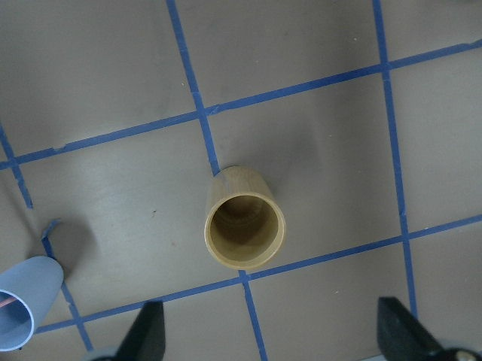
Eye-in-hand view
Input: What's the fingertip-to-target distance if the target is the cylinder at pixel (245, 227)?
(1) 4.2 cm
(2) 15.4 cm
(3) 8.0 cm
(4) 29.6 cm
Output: 4
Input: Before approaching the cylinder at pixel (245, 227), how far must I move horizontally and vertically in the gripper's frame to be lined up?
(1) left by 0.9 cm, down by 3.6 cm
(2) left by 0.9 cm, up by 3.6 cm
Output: 1
